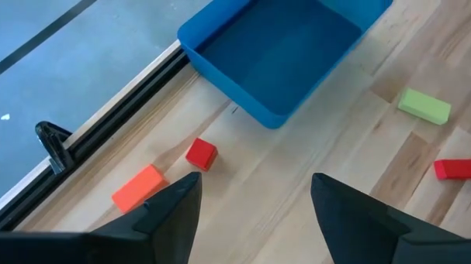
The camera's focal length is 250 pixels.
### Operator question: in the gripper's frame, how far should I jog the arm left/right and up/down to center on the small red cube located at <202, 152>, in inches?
left by 2.2 inches, then down by 2.5 inches

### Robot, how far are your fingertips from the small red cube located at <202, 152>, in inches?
approx. 8.3 inches

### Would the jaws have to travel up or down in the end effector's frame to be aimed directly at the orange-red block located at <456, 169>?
down

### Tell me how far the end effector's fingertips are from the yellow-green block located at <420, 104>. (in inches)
approx. 13.7 inches

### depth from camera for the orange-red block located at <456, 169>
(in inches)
approx. 12.5 inches

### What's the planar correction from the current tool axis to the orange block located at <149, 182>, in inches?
left by 4.6 inches, then down by 3.7 inches

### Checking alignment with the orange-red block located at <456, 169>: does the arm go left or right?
right

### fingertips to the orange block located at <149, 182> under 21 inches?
yep

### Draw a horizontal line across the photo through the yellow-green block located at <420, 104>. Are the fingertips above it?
nope

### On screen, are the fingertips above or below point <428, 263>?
above

